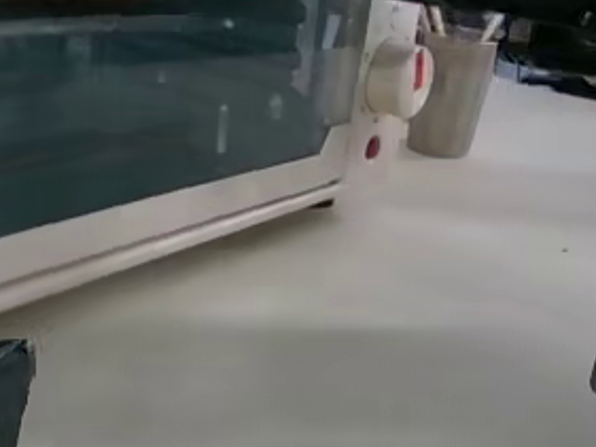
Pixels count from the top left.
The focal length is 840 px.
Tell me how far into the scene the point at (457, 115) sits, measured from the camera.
59 cm.
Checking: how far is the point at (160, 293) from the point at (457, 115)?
My estimate is 30 cm.
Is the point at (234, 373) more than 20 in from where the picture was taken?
No.
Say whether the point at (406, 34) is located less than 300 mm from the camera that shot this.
No.
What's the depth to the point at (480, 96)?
Approximately 59 cm.
